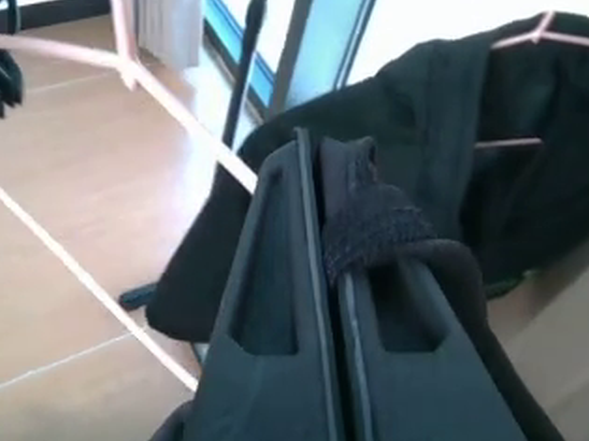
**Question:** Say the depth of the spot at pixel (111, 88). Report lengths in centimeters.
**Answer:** roughly 170.8 centimeters

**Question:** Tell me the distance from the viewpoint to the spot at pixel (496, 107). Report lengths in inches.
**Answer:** roughly 21.1 inches

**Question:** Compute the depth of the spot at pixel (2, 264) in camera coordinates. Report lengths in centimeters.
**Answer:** roughly 135.3 centimeters

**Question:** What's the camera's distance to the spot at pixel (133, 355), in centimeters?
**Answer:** roughly 129.9 centimeters

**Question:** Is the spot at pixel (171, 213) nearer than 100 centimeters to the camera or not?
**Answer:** nope

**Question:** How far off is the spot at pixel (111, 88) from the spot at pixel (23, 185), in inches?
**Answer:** roughly 15.6 inches

